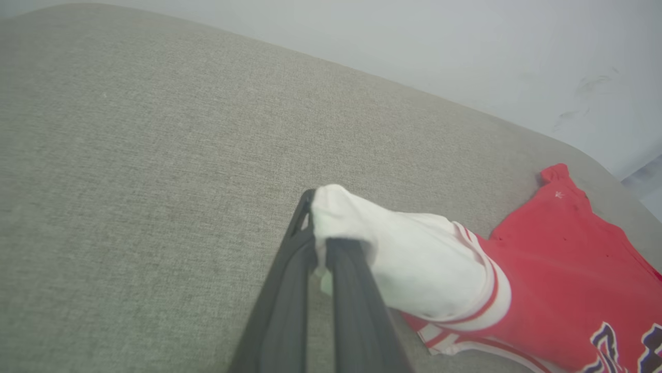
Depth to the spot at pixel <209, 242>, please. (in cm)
Estimated at 15.2cm.
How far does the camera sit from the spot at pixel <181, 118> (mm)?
I'd say 207mm.
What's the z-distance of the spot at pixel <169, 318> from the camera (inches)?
5.0in or so.
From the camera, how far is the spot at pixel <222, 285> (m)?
I'd estimate 0.142m.
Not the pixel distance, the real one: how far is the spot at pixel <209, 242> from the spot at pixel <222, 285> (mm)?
They're about 27mm apart.
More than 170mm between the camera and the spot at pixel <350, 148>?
yes
